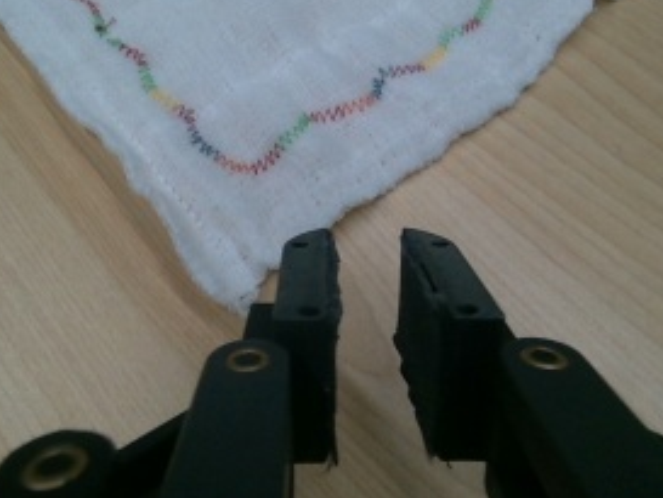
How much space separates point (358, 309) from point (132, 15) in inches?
5.00

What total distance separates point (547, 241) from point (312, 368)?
0.100 meters

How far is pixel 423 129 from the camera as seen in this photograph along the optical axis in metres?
0.163

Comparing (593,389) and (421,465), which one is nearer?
(593,389)

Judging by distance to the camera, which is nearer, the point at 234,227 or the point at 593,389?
the point at 593,389

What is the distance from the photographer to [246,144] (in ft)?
0.505

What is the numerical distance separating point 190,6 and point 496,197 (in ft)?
0.400

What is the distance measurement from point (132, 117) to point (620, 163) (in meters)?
0.150

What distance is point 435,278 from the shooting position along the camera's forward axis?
82 millimetres

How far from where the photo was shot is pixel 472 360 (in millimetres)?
73

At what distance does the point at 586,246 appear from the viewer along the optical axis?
149mm

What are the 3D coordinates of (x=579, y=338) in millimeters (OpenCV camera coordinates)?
(64, 23, 137)

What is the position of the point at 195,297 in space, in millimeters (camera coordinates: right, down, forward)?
(-35, 12, 135)

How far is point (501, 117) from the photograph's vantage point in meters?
0.167

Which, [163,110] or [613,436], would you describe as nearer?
[613,436]

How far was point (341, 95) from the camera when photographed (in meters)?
0.167

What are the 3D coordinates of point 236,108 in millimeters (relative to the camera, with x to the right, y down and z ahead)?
(-29, -43, 160)

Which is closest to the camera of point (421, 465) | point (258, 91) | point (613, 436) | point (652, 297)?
point (613, 436)

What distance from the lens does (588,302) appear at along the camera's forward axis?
0.466ft

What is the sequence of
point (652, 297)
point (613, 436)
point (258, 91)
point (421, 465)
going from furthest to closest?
1. point (258, 91)
2. point (652, 297)
3. point (421, 465)
4. point (613, 436)

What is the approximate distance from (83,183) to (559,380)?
132 mm

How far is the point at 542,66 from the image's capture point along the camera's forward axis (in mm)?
178

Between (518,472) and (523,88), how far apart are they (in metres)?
0.140
